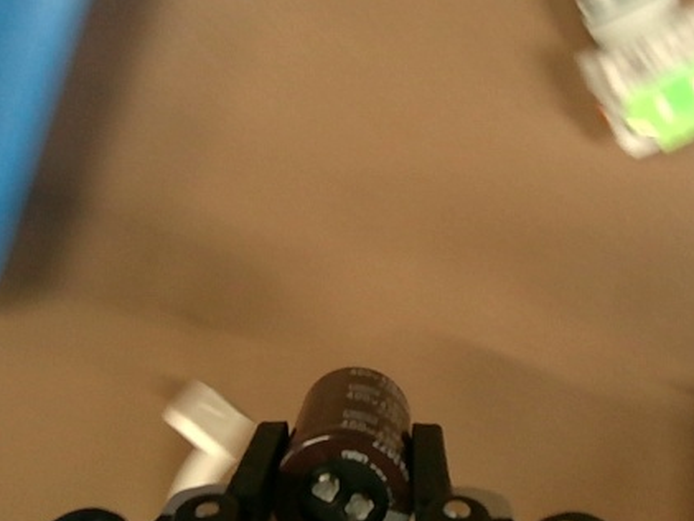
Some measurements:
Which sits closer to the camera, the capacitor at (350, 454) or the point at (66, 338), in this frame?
The capacitor at (350, 454)

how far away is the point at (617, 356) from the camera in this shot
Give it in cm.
24.6cm

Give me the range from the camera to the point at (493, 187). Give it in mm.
231mm

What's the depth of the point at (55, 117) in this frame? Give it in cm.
23.9cm

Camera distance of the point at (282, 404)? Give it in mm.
265mm

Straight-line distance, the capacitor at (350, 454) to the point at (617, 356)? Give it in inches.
6.0in

